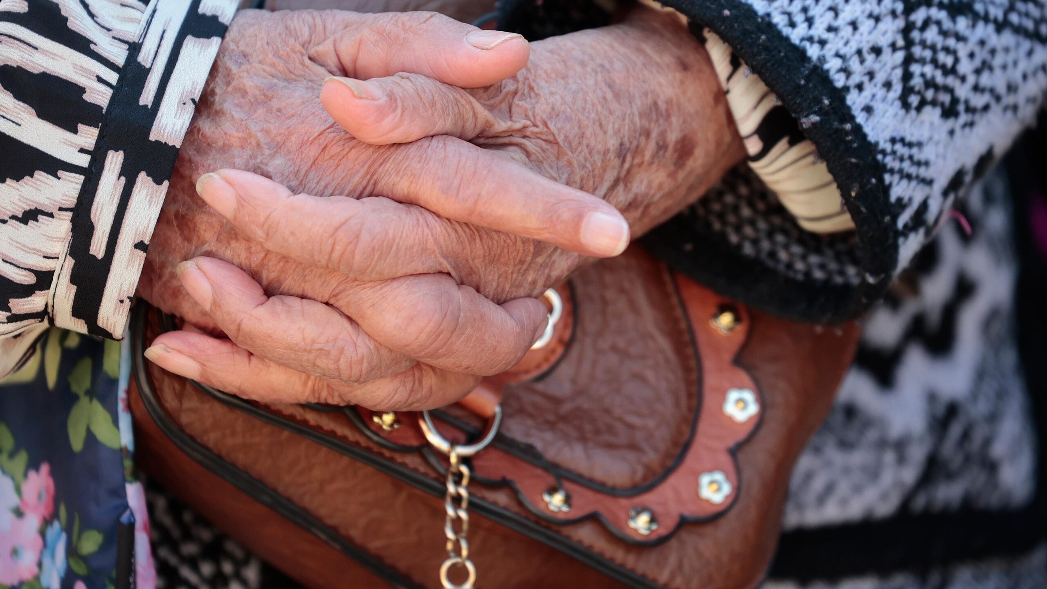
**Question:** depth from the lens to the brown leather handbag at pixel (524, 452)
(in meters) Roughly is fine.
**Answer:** 0.30

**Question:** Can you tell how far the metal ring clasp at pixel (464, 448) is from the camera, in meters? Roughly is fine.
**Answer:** 0.29

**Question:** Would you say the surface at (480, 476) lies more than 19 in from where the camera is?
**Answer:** No.

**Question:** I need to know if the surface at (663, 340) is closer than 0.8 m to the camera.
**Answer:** Yes.

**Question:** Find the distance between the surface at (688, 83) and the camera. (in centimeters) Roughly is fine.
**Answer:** 29

